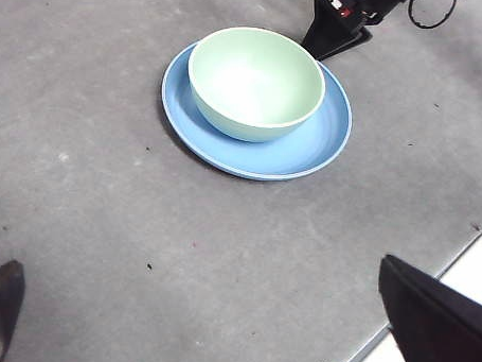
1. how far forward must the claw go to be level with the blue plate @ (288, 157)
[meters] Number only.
0.347
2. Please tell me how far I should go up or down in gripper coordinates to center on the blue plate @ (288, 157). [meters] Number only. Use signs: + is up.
-0.100
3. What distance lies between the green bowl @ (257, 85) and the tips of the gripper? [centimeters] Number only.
44.2
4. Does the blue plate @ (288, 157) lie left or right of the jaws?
right
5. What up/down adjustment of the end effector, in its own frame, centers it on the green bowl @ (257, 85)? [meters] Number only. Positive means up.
-0.046
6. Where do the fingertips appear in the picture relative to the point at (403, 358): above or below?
above
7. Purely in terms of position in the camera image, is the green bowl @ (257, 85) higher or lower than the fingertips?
higher
